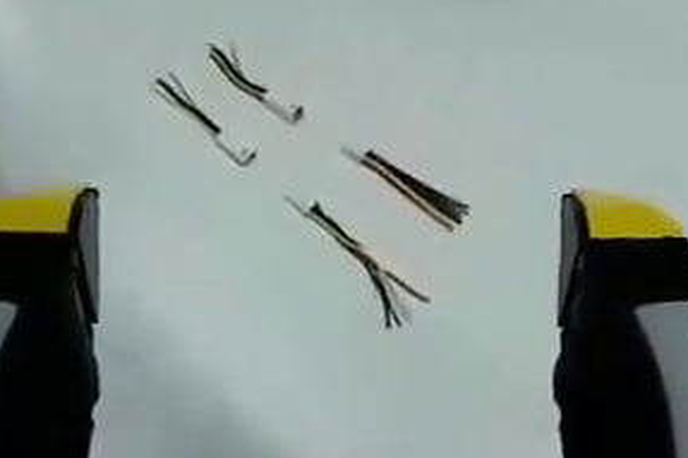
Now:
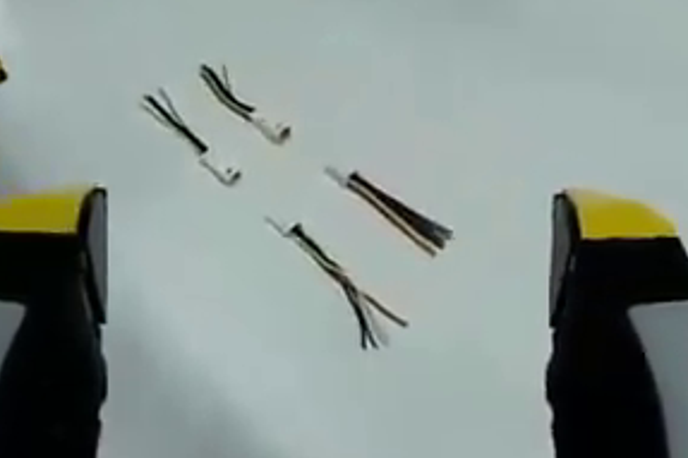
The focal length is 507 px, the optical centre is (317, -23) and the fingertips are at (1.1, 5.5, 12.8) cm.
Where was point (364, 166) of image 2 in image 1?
[377, 145]
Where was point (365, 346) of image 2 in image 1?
[389, 324]
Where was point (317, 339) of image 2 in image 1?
[334, 320]
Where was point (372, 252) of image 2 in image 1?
[390, 230]
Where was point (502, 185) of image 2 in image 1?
[510, 169]
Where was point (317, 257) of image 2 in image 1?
[337, 236]
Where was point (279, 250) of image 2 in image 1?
[297, 230]
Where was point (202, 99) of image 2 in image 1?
[213, 80]
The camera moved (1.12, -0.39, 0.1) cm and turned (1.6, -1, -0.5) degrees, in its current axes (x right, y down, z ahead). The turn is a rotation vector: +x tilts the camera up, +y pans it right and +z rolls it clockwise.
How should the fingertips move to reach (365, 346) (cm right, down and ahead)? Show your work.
In image 1: (389, 324)
Lens distortion: too large to triangulate
Estimated depth ≈ 18.3 cm
Right of the camera ≈ 2.2 cm
Down from the camera ≈ 16.6 cm
From the fingertips = (right, down, depth) − fingertips = (2.2, 16.6, 18.3) − (1.1, 5.5, 12.8) = (1.1, 11.1, 5.5) cm
Between the fingers? no
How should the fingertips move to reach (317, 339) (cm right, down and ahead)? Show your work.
In image 1: (334, 320)
Lens distortion: too large to triangulate
Estimated depth ≈ 18.7 cm
Right of the camera ≈ 0.0 cm
Down from the camera ≈ 16.4 cm
From the fingertips = (right, down, depth) − fingertips = (0.0, 16.4, 18.7) − (1.1, 5.5, 12.8) = (-1.1, 10.9, 5.9) cm
Between the fingers? no
